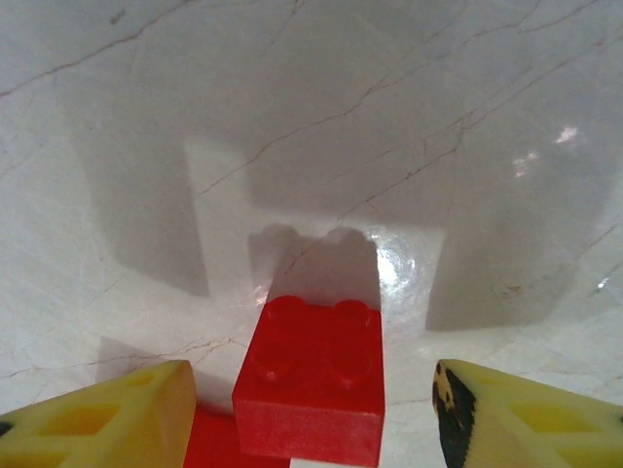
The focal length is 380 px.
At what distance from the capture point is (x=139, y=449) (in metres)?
0.065

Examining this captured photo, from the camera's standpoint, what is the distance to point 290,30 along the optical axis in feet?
0.236

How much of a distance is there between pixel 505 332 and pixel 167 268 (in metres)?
0.091

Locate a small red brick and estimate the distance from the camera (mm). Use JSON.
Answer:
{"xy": [311, 390], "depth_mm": 79}

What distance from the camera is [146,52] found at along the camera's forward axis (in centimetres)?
7.7

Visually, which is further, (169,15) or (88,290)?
(88,290)

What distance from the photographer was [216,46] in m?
0.075

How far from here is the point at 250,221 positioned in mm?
93

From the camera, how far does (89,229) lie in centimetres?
10.1

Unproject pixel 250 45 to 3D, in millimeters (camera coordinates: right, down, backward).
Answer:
(-11, -37, -74)

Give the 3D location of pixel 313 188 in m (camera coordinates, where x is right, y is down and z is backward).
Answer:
(0.002, -0.011, -0.087)

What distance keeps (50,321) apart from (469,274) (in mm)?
126

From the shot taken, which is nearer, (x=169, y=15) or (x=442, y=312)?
(x=169, y=15)

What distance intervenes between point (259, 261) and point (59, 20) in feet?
0.218

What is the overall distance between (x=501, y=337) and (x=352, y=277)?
0.140 feet

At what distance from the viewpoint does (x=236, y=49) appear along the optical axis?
7.5 cm

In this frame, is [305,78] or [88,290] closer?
[305,78]

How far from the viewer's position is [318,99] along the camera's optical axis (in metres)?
0.077
